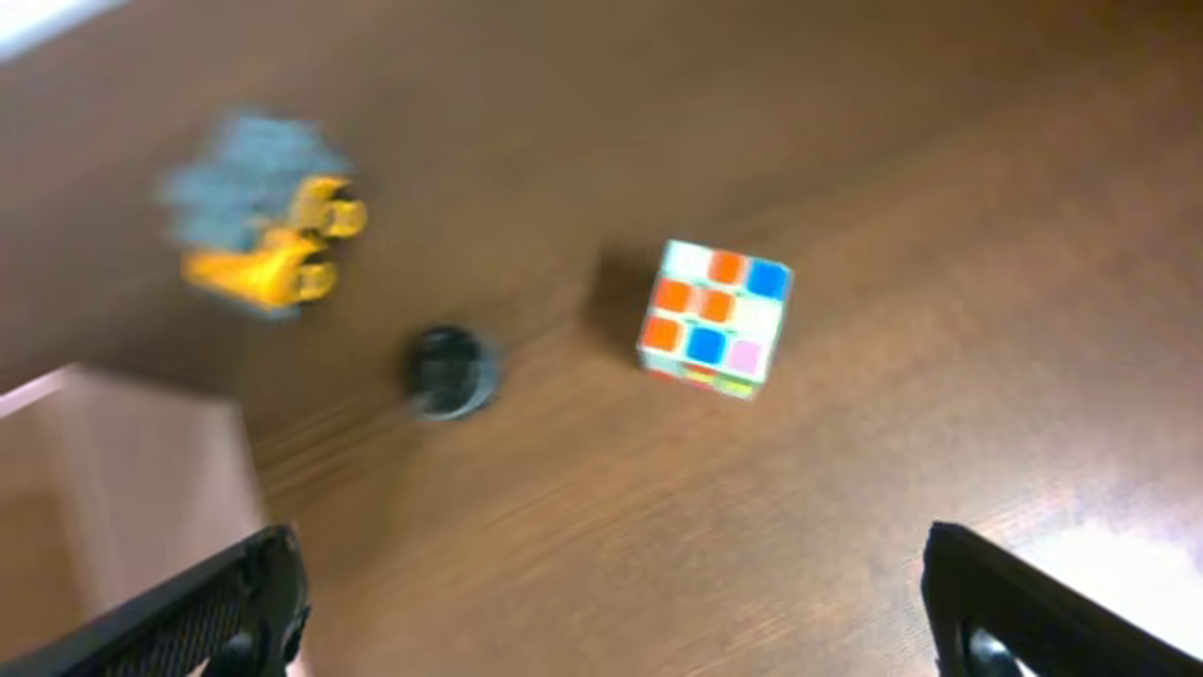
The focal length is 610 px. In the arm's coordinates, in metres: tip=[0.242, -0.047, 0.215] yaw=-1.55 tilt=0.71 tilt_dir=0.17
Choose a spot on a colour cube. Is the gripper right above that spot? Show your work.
Colour cube: pixel (717, 311)
Spot straight below the gripper: (652, 523)
Gap right in the image: about 0.033 m
Gap up in the image: about 0.094 m
Image right, in the arm's axes = (cos(yaw), sin(yaw)) = (cos(-1.55), sin(-1.55)) = (0.021, -1.000)
Image up, in the arm's axes = (-sin(yaw), cos(yaw)) = (1.000, 0.021)
Move = gap right * image right + gap up * image up = 0.033 * (0.021, -1.000) + 0.094 * (1.000, 0.021) = (0.095, -0.031) m
Target = tip + move = (0.242, -0.047) + (0.095, -0.031) = (0.337, -0.078) m
Distance to move = sqrt(0.095^2 + (-0.031)^2) = 0.100 m
Lined up (within 0.02 m)? 0.100 >= 0.02, so no
